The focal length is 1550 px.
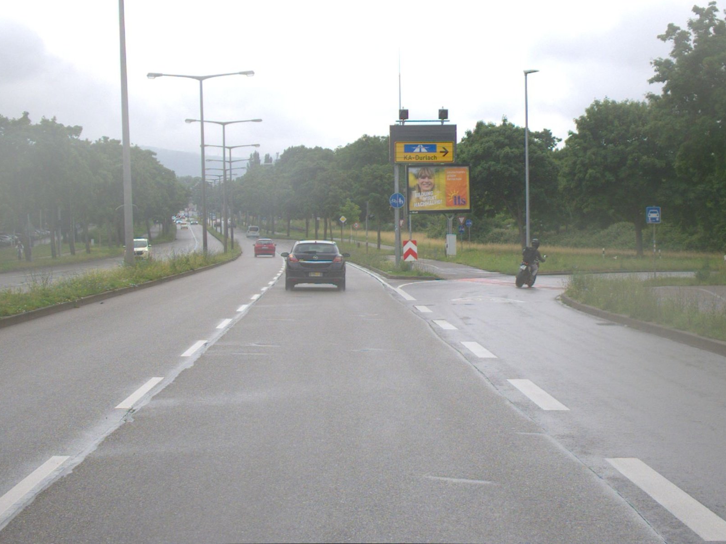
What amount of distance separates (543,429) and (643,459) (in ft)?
5.88

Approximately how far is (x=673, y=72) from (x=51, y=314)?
39828 mm

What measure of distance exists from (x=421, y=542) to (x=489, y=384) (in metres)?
8.03

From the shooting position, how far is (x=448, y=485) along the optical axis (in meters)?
9.30

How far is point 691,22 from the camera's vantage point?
62222 millimetres

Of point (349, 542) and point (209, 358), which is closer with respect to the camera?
point (349, 542)

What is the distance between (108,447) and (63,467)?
36.9 inches

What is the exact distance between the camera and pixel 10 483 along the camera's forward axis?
9.17 metres

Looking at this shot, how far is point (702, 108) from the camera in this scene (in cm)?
6551

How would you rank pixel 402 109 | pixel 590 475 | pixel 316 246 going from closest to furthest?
pixel 590 475 → pixel 316 246 → pixel 402 109

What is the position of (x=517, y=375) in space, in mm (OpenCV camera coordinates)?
(1654, 1095, 16646)

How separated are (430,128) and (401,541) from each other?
4978 centimetres

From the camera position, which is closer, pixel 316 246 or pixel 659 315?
pixel 659 315

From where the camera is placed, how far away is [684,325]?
79.8 feet

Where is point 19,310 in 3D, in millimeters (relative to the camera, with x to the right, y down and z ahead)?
(-5605, 620, 25287)

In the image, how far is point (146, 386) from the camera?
14816mm

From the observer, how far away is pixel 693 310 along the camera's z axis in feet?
83.3

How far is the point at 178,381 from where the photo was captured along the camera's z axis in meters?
15.4

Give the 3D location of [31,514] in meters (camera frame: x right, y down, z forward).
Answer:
(-1.75, 1.27, 8.19)

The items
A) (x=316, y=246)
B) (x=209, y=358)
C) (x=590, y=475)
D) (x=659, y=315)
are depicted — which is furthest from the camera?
(x=316, y=246)

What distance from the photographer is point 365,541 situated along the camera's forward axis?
766 centimetres

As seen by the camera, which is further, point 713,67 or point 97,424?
point 713,67

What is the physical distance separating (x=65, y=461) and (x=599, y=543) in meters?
3.92
